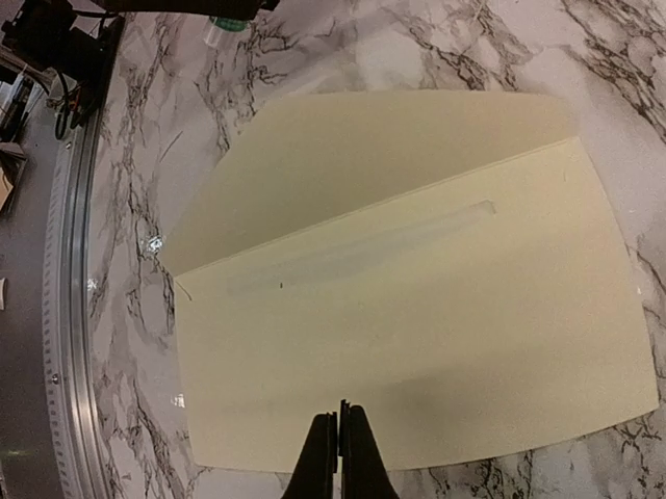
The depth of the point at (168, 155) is 23.4 cm.
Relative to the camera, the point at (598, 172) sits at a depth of 11.0 cm.
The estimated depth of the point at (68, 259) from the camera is 29.0 cm.
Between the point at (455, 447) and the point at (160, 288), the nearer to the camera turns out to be the point at (455, 447).
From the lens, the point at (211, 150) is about 21.2 cm away.
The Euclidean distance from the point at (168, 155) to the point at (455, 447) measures 24.5 cm.
